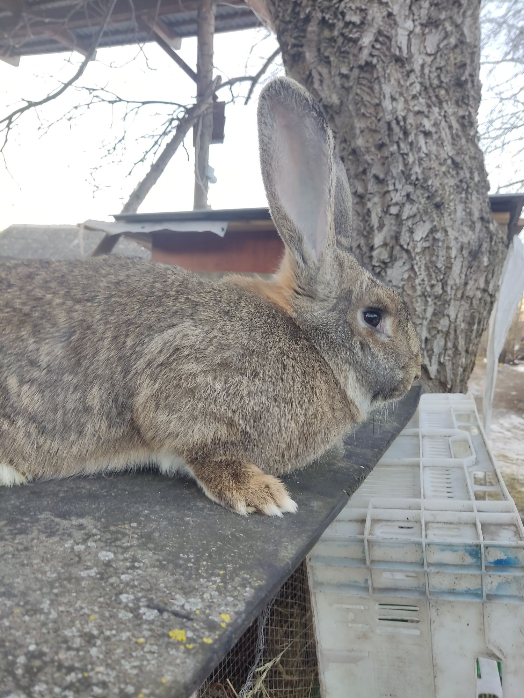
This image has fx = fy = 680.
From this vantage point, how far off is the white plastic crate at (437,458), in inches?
46.8in
